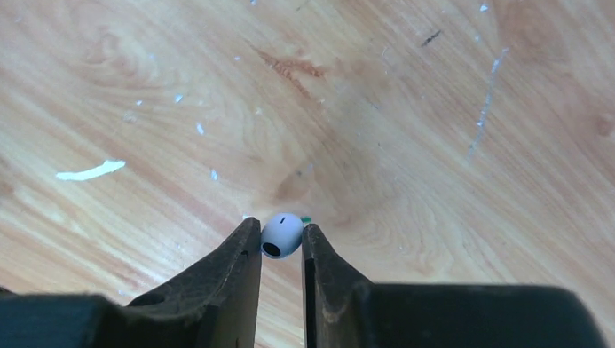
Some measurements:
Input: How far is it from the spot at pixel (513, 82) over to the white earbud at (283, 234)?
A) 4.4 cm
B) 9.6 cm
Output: B
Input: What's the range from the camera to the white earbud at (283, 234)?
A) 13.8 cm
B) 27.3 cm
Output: A
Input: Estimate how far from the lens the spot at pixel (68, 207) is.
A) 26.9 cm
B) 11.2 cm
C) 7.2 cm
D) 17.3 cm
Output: D
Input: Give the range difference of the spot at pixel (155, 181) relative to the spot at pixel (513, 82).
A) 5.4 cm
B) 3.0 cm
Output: B
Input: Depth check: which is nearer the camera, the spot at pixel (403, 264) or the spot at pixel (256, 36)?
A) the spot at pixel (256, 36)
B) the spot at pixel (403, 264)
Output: A
